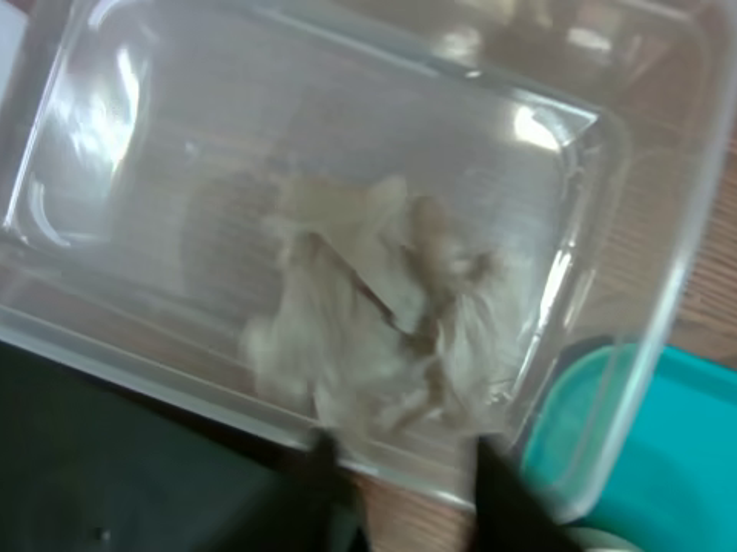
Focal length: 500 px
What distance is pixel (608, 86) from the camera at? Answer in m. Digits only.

0.226

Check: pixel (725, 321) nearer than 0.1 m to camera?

no

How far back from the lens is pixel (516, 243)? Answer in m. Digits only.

0.248

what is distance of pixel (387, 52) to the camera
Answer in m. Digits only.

0.262

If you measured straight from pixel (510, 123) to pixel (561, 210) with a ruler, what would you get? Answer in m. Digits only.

0.052

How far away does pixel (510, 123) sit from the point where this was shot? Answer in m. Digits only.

0.252

